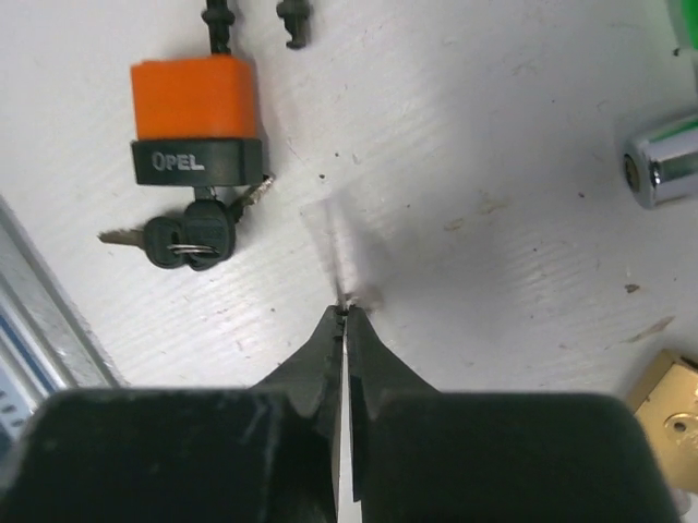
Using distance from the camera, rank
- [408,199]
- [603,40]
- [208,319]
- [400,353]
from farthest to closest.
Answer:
[208,319] → [400,353] → [408,199] → [603,40]

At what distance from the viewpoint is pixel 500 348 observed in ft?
0.513

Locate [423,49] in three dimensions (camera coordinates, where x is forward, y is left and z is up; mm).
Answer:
(131, -23, 67)

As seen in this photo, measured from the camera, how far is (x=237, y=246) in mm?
175

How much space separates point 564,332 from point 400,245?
0.212 ft

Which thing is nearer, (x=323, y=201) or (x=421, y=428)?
(x=421, y=428)

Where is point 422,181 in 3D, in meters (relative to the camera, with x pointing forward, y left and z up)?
(0.145, -0.025, 0.028)

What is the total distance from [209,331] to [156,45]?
119 millimetres

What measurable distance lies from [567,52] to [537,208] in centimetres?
4.6

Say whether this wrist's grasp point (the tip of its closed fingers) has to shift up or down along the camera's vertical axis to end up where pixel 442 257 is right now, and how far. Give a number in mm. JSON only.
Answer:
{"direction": "up", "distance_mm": 20}

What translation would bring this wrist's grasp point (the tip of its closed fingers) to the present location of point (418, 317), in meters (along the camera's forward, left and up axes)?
(0.012, -0.027, -0.003)

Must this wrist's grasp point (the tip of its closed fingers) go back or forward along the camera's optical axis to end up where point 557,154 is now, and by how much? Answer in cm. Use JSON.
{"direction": "back", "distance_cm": 1.9}

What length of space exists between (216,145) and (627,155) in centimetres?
12.3

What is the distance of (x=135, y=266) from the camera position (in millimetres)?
194

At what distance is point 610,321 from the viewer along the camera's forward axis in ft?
0.465

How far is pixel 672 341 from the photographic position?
13.8cm

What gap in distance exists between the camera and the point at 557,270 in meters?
0.141

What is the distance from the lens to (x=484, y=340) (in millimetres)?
157

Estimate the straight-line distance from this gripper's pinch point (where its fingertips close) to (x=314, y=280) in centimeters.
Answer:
2.6

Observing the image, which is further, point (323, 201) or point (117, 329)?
point (117, 329)

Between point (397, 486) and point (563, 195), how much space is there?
12.5cm

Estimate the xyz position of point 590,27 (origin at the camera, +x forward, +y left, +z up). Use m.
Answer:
(0.117, -0.067, 0.066)

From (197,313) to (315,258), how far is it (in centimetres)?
6.6

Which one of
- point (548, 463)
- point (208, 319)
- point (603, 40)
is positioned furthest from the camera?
point (208, 319)

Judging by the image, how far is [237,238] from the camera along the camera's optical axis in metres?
0.173

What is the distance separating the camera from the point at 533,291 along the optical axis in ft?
0.479
